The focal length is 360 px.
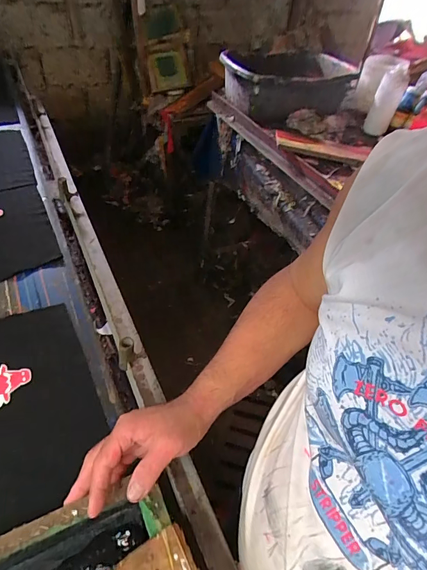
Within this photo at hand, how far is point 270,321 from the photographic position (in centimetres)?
47.0

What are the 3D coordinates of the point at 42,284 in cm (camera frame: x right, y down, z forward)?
(-32.1, -0.1, 67.1)

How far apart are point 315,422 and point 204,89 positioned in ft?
6.72

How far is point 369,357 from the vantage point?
0.883 ft

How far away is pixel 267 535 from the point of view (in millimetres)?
343

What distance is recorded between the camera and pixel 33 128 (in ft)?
4.23

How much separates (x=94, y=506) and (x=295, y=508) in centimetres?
20.0

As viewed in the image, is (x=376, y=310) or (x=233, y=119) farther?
(x=233, y=119)

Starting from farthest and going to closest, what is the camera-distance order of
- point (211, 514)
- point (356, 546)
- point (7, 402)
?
1. point (7, 402)
2. point (211, 514)
3. point (356, 546)

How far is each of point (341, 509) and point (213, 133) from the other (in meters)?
1.38

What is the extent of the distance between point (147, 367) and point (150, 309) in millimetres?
1293

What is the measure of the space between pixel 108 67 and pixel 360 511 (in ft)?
8.62

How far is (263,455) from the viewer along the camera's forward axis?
0.40 metres

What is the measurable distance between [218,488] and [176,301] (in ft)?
3.01

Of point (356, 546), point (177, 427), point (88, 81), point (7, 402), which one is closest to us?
point (356, 546)

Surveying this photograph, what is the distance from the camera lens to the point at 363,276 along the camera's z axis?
28.3cm

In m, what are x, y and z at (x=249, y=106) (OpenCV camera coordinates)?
(0.116, -0.571, 1.143)

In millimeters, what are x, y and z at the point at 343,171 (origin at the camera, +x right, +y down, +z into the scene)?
(376, -328, 1036)

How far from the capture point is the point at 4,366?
0.54 metres

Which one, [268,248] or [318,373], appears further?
[268,248]

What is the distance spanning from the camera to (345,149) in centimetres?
110.8

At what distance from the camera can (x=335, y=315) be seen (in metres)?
0.31

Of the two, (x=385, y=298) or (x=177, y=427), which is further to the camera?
(x=177, y=427)
